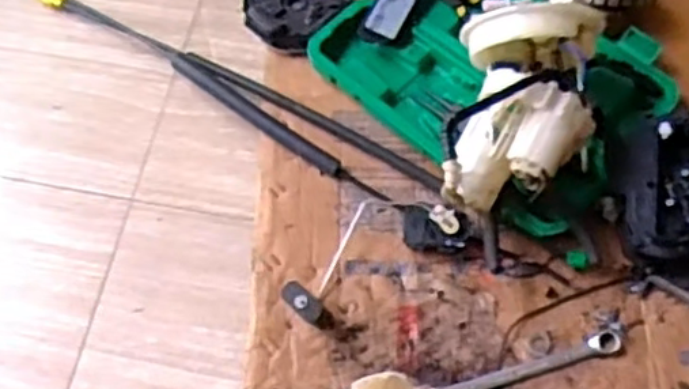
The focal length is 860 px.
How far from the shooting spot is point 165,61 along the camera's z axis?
871 mm

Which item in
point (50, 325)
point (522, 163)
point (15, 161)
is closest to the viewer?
point (522, 163)

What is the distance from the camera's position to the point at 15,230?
0.802m

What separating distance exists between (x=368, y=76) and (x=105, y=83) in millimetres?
266

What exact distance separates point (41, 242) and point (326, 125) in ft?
0.932

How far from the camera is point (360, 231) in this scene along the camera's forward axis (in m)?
0.763

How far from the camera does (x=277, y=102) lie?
0.818m

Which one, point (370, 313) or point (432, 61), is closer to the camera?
point (370, 313)

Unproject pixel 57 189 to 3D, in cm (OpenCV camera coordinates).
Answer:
(-27.0, -0.4, 80.9)

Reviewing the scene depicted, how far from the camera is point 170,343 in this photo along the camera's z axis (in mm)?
733

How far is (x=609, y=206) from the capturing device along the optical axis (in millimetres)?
759

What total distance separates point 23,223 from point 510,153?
0.450 meters

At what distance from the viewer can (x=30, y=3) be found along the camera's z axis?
92.0cm

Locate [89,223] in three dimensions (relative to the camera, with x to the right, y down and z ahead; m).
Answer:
(-0.235, 0.027, 0.789)

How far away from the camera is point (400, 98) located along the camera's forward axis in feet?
2.685

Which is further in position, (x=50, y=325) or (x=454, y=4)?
(x=454, y=4)

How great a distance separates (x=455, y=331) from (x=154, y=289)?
0.264m

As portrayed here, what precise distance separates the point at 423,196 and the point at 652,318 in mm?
218

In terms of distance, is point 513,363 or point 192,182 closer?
point 513,363

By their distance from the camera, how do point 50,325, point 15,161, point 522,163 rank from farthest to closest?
point 15,161 > point 50,325 > point 522,163

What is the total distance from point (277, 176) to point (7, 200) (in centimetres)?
26.1

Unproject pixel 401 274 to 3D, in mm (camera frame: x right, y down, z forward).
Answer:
(49, 69, 745)

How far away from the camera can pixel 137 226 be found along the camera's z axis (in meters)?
0.786
